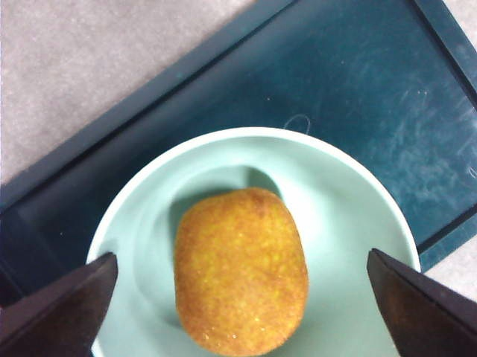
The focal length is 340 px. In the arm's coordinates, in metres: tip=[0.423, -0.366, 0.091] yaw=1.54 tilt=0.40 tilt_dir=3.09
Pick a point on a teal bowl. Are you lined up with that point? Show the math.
Teal bowl: pixel (343, 201)
Where the gripper would land: (246, 256)
Offset right in the picture ≈ 0.045 m
Offset up in the picture ≈ 0.020 m
Picture right, in the arm's axes = (cos(yaw), sin(yaw)) = (cos(1.54), sin(1.54)) = (0.031, 1.000)
Picture up, in the arm's axes = (-sin(yaw), cos(yaw)) = (-1.000, 0.031)
Move = offset right × picture right + offset up × picture up = 0.045 × (0.031, 1.000) + 0.020 × (-1.000, 0.031) = (-0.019, 0.046) m
Goal = tip + move = (0.423, -0.366) + (-0.019, 0.046) = (0.404, -0.320) m
Distance to move = √((-0.019)² + 0.046²) = 0.050 m
Lined up (within 0.02 m)? 0.050 ≥ 0.02, so no
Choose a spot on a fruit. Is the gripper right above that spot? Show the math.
Fruit: pixel (240, 255)
Where the gripper would land: (246, 256)
Offset right in the picture ≈ -0.002 m
Offset up in the picture ≈ 0.001 m
Picture right, in the arm's axes = (cos(yaw), sin(yaw)) = (cos(1.54), sin(1.54)) = (0.031, 1.000)
Picture up, in the arm's axes = (-sin(yaw), cos(yaw)) = (-1.000, 0.031)
Move = offset right × picture right + offset up × picture up = -0.002 × (0.031, 1.000) + 0.001 × (-1.000, 0.031) = (-0.001, -0.002) m
Goal = tip + move = (0.423, -0.366) + (-0.001, -0.002) = (0.422, -0.368) m
Distance to move = √((-0.001)² + (-0.002)²) = 0.002 m
Lined up (within 0.02 m)? 0.002 < 0.02, so yes
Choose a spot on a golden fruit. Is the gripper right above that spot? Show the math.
Golden fruit: pixel (240, 271)
Where the gripper would land: (246, 256)
Offset right in the picture ≈ -0.003 m
Offset up in the picture ≈ -0.005 m
Picture right, in the arm's axes = (cos(yaw), sin(yaw)) = (cos(1.54), sin(1.54)) = (0.031, 1.000)
Picture up, in the arm's axes = (-sin(yaw), cos(yaw)) = (-1.000, 0.031)
Move = offset right × picture right + offset up × picture up = -0.003 × (0.031, 1.000) + (-0.005) × (-1.000, 0.031) = (0.005, -0.003) m
Goal = tip + move = (0.423, -0.366) + (0.005, -0.003) = (0.428, -0.369) m
Distance to move = √(0.005² + (-0.003)²) = 0.006 m
Lined up (within 0.02 m)? 0.006 < 0.02, so yes
